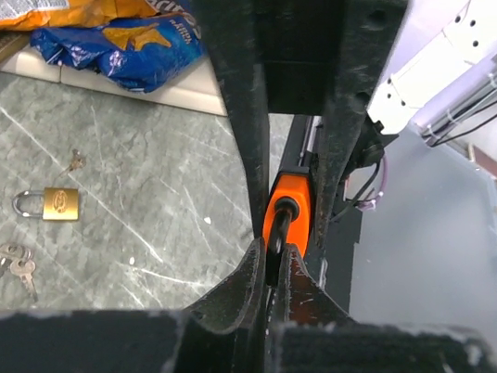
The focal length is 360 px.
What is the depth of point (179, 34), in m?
0.47
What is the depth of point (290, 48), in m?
0.15
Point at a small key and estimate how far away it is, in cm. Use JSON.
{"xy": [20, 268], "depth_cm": 34.3}
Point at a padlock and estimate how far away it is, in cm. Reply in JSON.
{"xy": [62, 201], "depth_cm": 38.0}
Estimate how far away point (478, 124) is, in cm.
81.1
